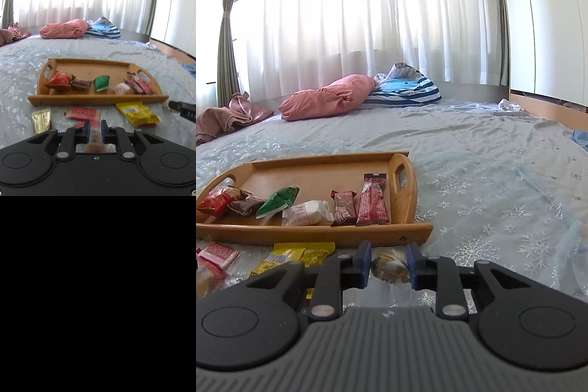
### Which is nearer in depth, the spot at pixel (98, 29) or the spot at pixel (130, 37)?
The spot at pixel (98, 29)

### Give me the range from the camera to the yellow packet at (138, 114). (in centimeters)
21.8 centimetres

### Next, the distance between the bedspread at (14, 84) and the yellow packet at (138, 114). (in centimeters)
34.7 centimetres

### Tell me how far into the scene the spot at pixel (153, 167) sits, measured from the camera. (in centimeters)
4.7 centimetres

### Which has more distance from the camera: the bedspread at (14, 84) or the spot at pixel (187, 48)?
The spot at pixel (187, 48)

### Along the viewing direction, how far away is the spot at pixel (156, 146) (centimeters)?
6.5 centimetres

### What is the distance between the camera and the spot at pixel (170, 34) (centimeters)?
103.9 centimetres

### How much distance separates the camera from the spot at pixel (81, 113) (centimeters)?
22.7 centimetres

